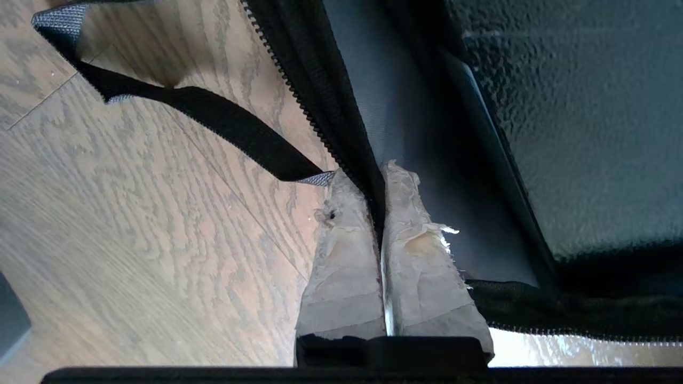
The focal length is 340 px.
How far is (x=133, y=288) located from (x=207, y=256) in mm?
105

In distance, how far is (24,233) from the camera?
335 mm

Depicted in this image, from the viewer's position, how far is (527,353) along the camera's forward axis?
354 millimetres

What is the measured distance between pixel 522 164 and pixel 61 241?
0.410 metres

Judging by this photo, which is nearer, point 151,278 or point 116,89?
point 116,89

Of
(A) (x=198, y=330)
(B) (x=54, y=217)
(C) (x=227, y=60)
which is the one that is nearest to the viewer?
(C) (x=227, y=60)

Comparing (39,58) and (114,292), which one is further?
(114,292)

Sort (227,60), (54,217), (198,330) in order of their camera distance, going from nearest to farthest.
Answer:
(227,60) → (54,217) → (198,330)

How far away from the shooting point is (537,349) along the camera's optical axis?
35.0 centimetres

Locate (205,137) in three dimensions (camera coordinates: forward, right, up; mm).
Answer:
(261, -104, 42)

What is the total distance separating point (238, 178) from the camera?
0.277 metres

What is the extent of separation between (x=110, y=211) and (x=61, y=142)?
0.067 meters

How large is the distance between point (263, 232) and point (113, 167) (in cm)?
13.3

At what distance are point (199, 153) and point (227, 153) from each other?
0.022 meters

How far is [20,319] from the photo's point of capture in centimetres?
33.3

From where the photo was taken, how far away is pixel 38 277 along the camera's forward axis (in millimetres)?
368

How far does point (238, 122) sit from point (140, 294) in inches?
9.49

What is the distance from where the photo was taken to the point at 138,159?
0.904ft

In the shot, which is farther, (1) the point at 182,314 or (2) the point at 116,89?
(1) the point at 182,314

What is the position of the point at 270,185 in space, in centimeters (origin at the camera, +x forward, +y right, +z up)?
(27.8, -5.8, 0.6)

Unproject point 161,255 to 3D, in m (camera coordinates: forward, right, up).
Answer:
(0.326, -0.172, -0.059)

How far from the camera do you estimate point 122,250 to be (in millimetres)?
328

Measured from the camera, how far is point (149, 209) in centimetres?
30.0
